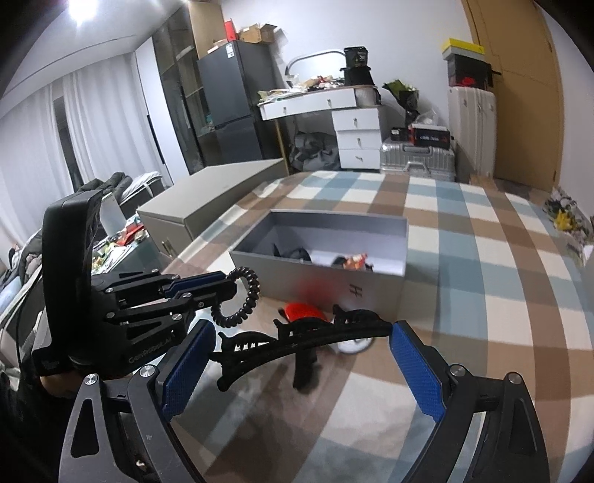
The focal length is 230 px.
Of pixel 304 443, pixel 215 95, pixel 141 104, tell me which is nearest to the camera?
pixel 304 443

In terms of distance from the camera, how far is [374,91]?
124.9 cm

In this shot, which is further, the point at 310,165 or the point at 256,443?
the point at 310,165

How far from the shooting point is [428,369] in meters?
0.069

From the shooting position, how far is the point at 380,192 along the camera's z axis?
1.469 feet

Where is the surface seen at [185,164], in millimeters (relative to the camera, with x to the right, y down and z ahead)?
(-1509, -1197, 2455)

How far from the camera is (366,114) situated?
130.8cm

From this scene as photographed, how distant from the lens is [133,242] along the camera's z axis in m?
0.739

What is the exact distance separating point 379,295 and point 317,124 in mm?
2142

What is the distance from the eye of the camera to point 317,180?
555mm

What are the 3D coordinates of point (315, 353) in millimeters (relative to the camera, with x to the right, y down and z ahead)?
(10, 88, 199)

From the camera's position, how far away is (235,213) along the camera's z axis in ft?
1.567

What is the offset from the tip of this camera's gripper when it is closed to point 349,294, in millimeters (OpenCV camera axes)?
(41, -3, 79)

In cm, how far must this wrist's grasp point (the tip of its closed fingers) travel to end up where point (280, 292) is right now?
12.6

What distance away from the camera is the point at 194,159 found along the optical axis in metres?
2.357

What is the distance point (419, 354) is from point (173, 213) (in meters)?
0.548

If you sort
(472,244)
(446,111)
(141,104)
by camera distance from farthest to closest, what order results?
(141,104) > (446,111) > (472,244)

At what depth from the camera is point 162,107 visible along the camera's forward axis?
1.953 meters

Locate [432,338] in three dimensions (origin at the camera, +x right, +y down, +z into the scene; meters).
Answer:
(0.123, 0.077, 0.185)

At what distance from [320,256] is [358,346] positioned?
0.478ft

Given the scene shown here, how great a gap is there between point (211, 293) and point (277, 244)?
0.173 m

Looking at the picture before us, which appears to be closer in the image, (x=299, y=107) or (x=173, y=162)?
(x=299, y=107)

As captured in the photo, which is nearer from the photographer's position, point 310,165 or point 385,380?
point 385,380

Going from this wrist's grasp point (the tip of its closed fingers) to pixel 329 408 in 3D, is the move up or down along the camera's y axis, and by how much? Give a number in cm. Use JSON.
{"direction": "down", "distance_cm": 8.6}

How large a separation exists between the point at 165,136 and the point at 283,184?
109.89 inches

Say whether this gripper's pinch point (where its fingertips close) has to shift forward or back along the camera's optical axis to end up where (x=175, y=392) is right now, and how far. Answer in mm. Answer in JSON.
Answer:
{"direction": "back", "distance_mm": 66}

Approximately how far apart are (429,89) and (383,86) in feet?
1.256
